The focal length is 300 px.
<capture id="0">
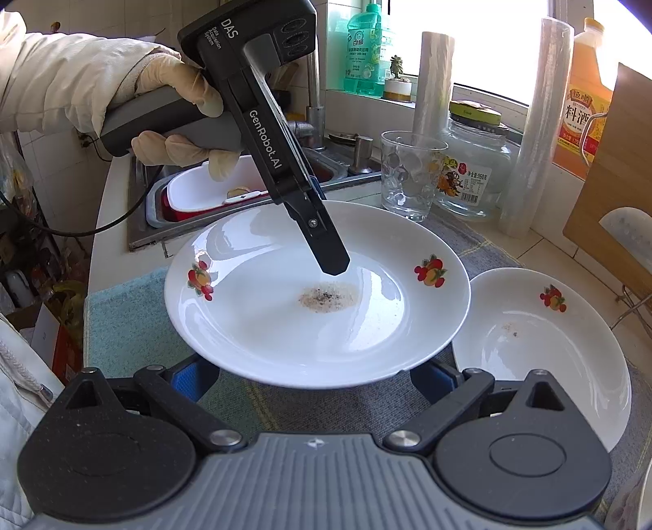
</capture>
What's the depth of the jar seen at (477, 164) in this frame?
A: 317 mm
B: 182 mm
A
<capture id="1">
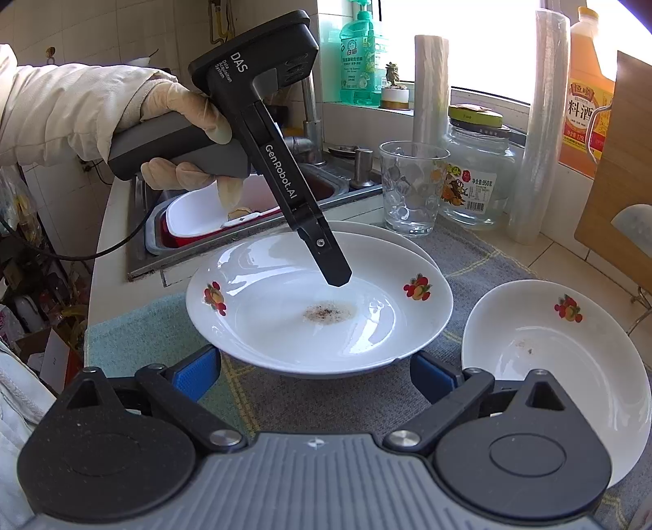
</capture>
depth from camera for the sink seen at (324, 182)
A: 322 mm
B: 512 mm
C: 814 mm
B
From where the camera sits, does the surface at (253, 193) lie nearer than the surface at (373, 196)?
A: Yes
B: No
B
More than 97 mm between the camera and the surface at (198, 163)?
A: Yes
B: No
A
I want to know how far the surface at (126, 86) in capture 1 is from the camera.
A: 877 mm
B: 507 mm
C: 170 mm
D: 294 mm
C
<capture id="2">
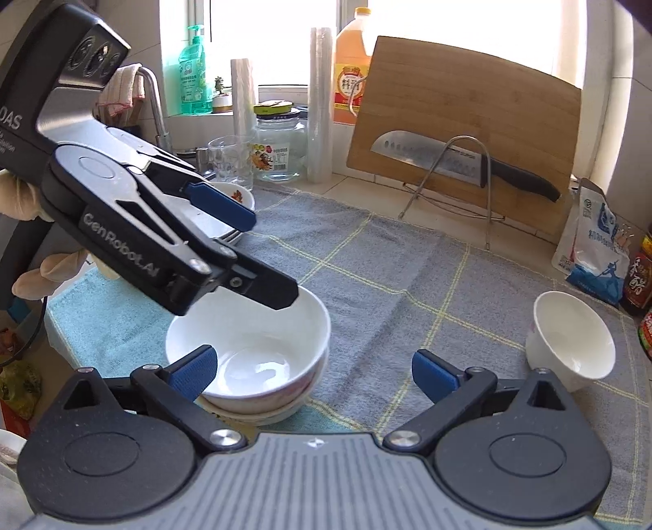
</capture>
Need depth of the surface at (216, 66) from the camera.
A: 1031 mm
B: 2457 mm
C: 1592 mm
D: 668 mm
D
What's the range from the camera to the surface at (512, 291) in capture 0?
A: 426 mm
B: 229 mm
B
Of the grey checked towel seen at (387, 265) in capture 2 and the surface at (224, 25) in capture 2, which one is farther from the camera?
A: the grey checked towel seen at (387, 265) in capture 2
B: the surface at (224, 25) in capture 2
B
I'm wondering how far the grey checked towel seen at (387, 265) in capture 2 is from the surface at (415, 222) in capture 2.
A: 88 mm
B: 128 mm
B
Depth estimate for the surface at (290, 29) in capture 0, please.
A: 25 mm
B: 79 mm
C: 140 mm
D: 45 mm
C
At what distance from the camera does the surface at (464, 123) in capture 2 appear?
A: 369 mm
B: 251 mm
A
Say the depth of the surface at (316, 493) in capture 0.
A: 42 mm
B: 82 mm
A
